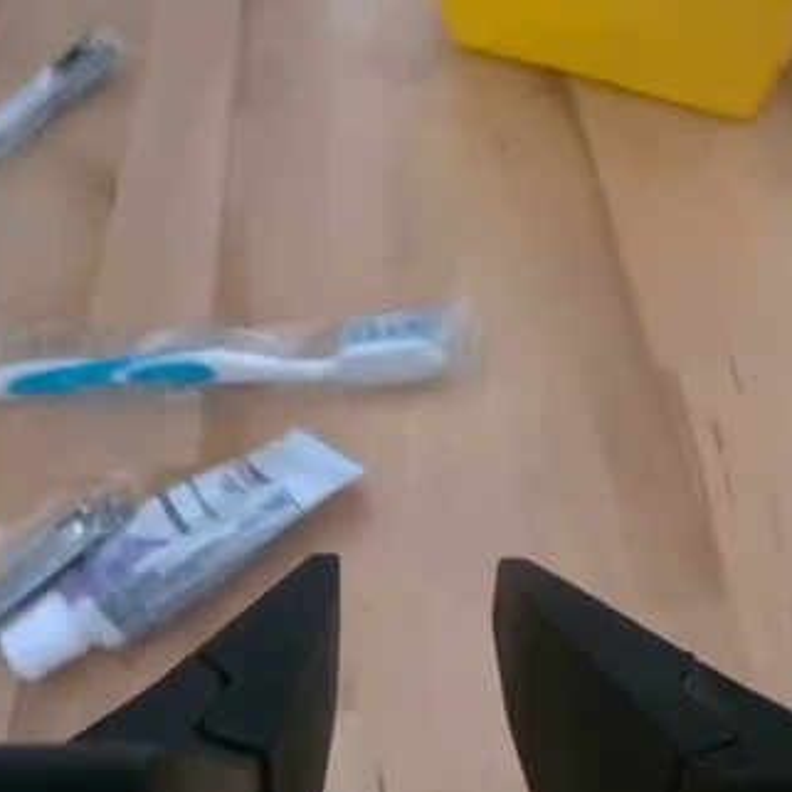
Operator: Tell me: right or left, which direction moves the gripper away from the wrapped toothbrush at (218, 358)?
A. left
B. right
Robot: B. right
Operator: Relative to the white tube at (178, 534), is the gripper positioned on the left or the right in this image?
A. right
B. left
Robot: A. right
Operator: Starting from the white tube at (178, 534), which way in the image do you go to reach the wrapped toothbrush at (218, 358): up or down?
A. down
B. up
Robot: B. up
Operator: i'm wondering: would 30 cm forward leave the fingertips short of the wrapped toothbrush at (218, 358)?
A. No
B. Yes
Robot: A. No
